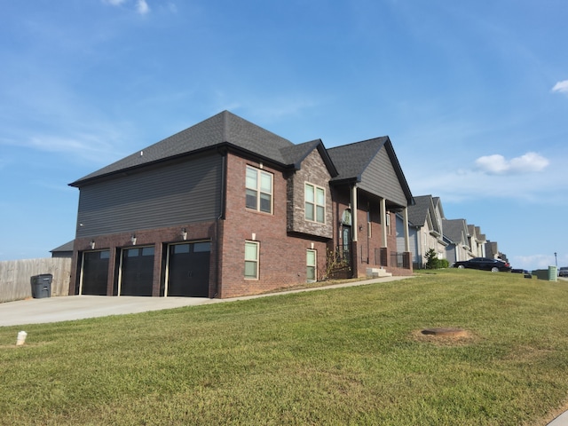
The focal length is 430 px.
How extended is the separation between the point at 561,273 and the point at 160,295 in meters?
53.0

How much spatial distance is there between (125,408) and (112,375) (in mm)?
1276

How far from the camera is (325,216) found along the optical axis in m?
22.6

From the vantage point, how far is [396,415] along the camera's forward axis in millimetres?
4219

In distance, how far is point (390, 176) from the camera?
27.3 meters

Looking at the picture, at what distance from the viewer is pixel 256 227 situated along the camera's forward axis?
18.7 metres

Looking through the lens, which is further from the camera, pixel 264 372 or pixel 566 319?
pixel 566 319

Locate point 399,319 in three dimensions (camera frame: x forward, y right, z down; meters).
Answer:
(9.38, 2.52, 2.31)

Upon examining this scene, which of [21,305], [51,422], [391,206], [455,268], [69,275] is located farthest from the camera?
[455,268]

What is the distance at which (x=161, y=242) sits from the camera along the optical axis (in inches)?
768

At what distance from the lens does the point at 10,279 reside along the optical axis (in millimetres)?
20469

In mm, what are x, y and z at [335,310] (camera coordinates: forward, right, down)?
(10781, 1299, 2431)

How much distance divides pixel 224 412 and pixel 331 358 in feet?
7.74

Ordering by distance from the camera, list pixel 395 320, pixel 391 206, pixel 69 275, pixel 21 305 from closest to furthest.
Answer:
pixel 395 320, pixel 21 305, pixel 69 275, pixel 391 206

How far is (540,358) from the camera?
20.7 feet

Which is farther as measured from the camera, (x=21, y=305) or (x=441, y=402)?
(x=21, y=305)

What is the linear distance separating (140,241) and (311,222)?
27.0ft

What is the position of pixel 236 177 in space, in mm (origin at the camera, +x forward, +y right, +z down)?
(17953, -1978, -1460)

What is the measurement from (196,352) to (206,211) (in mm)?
11624

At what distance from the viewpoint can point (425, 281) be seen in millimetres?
17656

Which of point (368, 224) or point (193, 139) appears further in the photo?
point (368, 224)

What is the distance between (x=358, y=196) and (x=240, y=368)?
67.2ft

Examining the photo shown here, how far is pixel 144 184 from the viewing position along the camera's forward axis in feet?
68.7
